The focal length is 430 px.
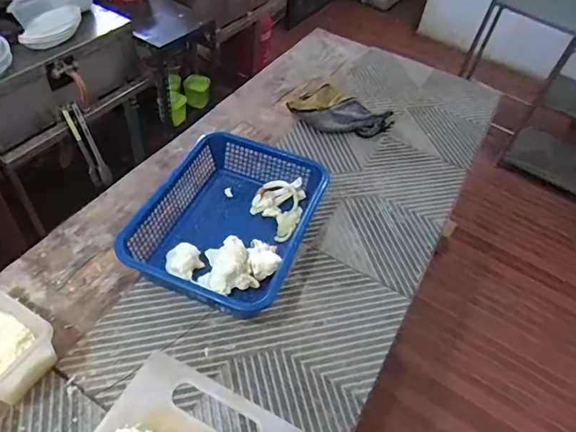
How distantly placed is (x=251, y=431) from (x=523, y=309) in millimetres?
1729

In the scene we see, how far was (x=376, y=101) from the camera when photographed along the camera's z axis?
1.14 m

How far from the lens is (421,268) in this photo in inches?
30.84

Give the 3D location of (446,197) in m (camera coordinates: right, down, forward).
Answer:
(0.329, -0.038, 0.909)

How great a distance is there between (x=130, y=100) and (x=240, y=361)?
1.19 metres

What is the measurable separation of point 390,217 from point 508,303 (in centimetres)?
136.8

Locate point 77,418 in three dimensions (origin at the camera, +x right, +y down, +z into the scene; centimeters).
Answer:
(-28.0, 26.8, 56.8)

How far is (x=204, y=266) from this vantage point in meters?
0.73

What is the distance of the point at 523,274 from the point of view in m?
2.10

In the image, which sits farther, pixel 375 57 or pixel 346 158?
pixel 375 57

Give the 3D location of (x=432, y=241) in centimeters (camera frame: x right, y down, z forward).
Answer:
(28.0, 5.0, 84.6)

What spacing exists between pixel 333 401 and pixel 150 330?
29.0cm

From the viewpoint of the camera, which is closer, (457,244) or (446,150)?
(446,150)

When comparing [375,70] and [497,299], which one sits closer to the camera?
[375,70]

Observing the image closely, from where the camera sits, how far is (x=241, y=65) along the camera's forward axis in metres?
2.15

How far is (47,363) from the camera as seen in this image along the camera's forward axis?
1.904ft

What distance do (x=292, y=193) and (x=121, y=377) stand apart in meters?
0.43

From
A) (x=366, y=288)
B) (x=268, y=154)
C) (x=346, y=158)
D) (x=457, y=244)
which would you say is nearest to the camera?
(x=366, y=288)

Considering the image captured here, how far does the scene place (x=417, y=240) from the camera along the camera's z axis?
84.6 centimetres

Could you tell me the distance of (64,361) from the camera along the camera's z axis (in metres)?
0.61

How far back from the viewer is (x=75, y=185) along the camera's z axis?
144.0cm

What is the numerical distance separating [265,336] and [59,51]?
1.09 meters

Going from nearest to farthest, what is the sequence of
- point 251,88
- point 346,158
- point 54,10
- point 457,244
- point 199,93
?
point 346,158 → point 251,88 → point 54,10 → point 199,93 → point 457,244
